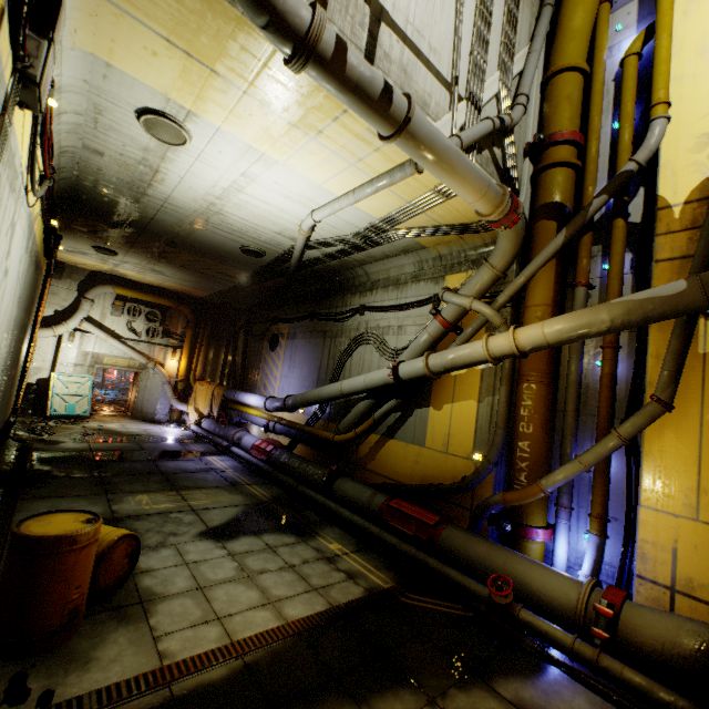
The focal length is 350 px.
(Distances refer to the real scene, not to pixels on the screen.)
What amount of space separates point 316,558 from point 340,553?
57 centimetres

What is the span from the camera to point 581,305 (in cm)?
682

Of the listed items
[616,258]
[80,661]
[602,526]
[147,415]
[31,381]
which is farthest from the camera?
[147,415]

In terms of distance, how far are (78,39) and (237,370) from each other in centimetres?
1528

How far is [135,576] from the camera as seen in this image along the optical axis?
5.18 meters

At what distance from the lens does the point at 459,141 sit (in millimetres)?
5695

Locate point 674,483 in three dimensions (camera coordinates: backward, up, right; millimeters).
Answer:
(-5375, -1957, 4846)

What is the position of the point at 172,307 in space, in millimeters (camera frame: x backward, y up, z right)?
(-19547, 2596, -10048)

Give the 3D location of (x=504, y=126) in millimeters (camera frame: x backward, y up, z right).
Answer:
(-6688, 4295, 2832)

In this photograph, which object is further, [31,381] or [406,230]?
[31,381]

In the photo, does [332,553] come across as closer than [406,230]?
Yes

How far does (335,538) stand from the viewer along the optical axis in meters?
7.45

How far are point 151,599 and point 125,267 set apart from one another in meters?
15.4

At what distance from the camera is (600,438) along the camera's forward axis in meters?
6.20

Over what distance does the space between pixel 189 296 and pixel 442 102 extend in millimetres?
18149

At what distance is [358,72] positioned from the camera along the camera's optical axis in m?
4.08

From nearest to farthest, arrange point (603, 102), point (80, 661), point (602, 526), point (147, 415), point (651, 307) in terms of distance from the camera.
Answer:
1. point (80, 661)
2. point (651, 307)
3. point (602, 526)
4. point (603, 102)
5. point (147, 415)

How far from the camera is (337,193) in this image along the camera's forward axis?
7449 millimetres

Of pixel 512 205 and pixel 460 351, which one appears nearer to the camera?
pixel 512 205

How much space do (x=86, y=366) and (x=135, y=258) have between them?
270 inches

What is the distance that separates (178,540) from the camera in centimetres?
645

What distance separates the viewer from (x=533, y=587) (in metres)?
5.44

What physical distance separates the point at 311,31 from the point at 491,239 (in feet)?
19.6
